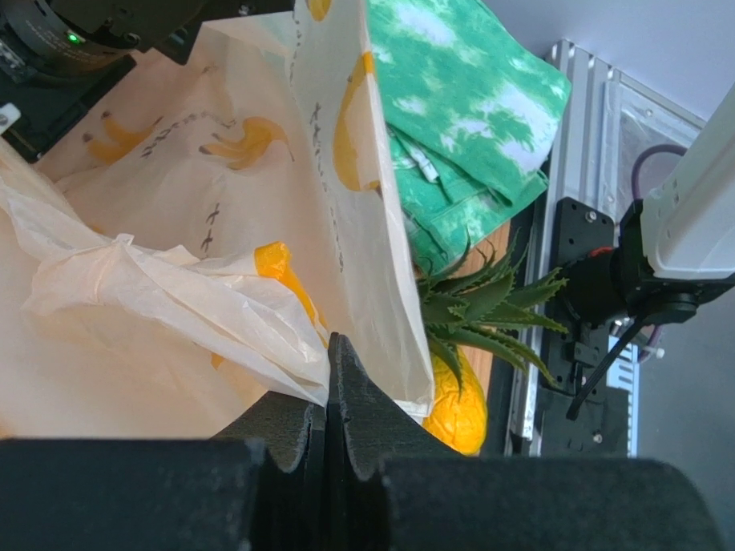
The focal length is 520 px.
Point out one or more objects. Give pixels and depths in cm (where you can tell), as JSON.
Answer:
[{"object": "mango", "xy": [462, 415], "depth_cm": 33.7}, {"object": "bag", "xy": [172, 267]}]

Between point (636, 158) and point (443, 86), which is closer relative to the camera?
point (443, 86)

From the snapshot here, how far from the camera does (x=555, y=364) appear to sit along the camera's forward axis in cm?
48.1

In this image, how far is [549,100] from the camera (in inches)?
21.37

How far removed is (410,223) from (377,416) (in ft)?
1.14

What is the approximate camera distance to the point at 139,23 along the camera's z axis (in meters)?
0.17

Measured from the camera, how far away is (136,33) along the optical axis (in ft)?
0.59

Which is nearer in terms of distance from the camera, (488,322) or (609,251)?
(488,322)

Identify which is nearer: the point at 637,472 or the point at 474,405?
the point at 637,472

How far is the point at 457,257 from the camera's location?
0.45 meters

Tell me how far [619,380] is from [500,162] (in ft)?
0.78

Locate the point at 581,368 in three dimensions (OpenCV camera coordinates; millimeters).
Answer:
(195, 86, 488)

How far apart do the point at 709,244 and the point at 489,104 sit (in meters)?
0.24

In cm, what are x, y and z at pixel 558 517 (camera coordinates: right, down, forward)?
(1.2, 1.5, 3.3)

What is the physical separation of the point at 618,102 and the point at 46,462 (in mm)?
716

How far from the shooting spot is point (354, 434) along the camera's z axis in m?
0.08

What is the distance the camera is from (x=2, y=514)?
3.0 centimetres

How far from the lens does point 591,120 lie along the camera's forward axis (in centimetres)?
60.8
